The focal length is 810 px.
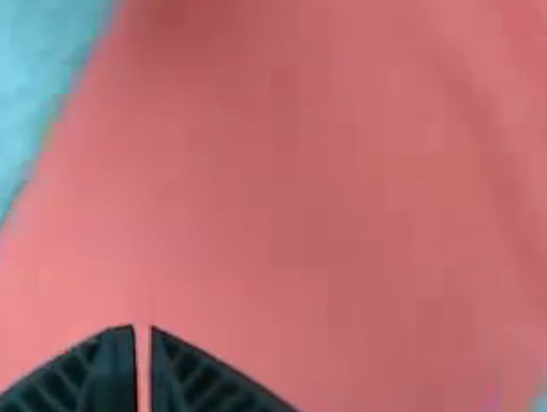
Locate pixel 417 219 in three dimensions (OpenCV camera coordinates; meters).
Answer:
(0.038, 0.004, 0.221)

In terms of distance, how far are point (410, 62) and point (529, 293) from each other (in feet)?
0.223

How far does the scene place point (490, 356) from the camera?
0.225 metres

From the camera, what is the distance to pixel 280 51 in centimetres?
21.7

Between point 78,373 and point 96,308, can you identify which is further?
point 96,308

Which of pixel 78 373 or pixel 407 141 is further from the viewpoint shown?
pixel 407 141

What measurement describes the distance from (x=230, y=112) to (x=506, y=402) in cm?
10.7

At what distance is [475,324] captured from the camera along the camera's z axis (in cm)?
22.4

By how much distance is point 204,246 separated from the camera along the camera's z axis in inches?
8.79

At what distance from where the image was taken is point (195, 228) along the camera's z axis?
0.223 m

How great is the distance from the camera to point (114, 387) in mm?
116

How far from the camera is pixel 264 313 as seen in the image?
0.225m

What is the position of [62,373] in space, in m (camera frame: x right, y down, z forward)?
(-0.030, 0.024, 0.115)

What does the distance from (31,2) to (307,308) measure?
0.113 m

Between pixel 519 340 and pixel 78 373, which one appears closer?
pixel 78 373

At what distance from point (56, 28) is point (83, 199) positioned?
0.156ft

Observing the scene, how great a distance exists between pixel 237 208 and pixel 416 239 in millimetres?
48

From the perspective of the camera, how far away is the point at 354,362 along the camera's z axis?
8.89 inches

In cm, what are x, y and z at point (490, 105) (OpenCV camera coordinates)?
(5.5, -2.6, 21.7)

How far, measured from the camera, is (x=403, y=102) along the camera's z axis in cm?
21.7
